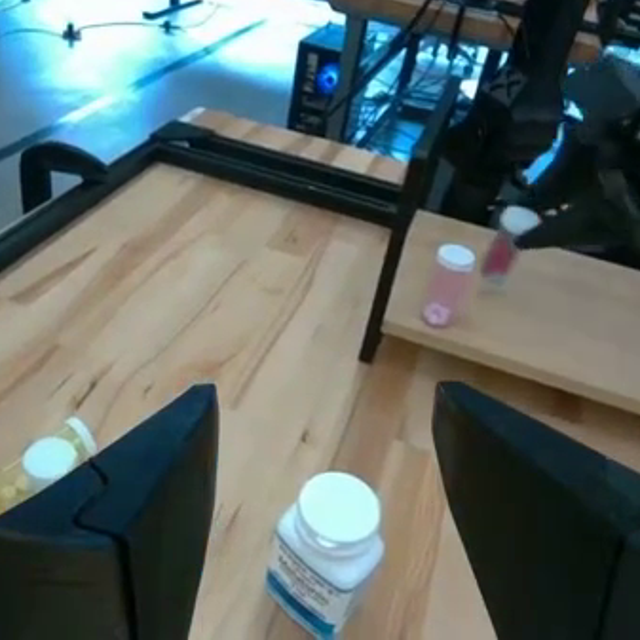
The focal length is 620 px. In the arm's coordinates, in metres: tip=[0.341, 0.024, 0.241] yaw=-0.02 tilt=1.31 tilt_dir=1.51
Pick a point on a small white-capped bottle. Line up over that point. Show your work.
Small white-capped bottle: pixel (329, 545)
Where the gripper would land: below the image
Error right in the image ≈ 0.040 m
Error up in the image ≈ 0.086 m
Image right, in the arm's axes = (cos(yaw), sin(yaw)) = (cos(-0.02), sin(-0.02)) = (1.000, -0.020)
Image up, in the arm's axes = (-sin(yaw), cos(yaw)) = (0.020, 1.000)
Move = error right * image right + error up * image up = 0.040 * (1.000, -0.020) + 0.086 * (0.020, 1.000) = (0.042, 0.085) m
New position = tip + move = (0.341, 0.024) + (0.042, 0.085) = (0.383, 0.109) m
Length of the move = sqrt(0.042^2 + 0.085^2) = 0.095 m
Already lined up (within 0.02 m)? 0.095 >= 0.02, so no
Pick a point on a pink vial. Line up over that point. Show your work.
Pink vial: pixel (456, 259)
Where the gripper would land: below the image
Error right in the image ≈ 0.142 m
Error up in the image ≈ 0.299 m
Image right, in the arm's axes = (cos(yaw), sin(yaw)) = (cos(-0.02), sin(-0.02)) = (1.000, -0.020)
Image up, in the arm's axes = (-sin(yaw), cos(yaw)) = (0.020, 1.000)
Move = error right * image right + error up * image up = 0.142 * (1.000, -0.020) + 0.299 * (0.020, 1.000) = (0.148, 0.296) m
New position = tip + move = (0.341, 0.024) + (0.148, 0.296) = (0.489, 0.320) m
Length of the move = sqrt(0.148^2 + 0.296^2) = 0.331 m
Already lined up (within 0.02 m)? 0.331 >= 0.02, so no
